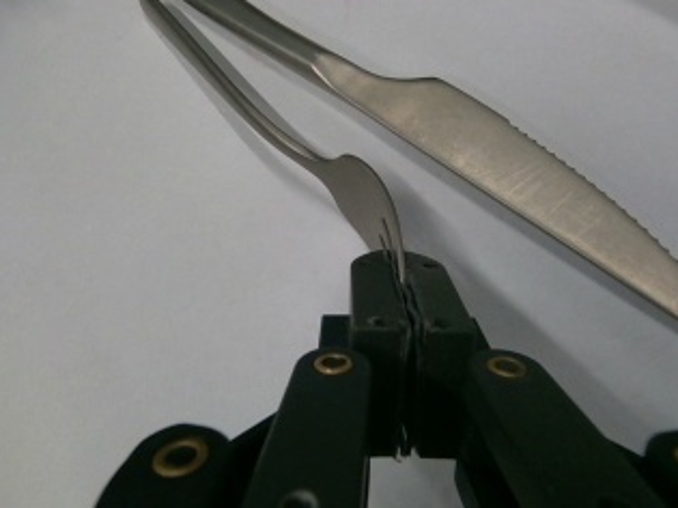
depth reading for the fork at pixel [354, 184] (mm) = 117
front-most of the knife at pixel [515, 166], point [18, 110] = knife at pixel [515, 166]
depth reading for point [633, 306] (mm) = 97
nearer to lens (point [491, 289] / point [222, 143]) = point [491, 289]
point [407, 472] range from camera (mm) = 86
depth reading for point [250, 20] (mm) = 166
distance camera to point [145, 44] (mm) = 186
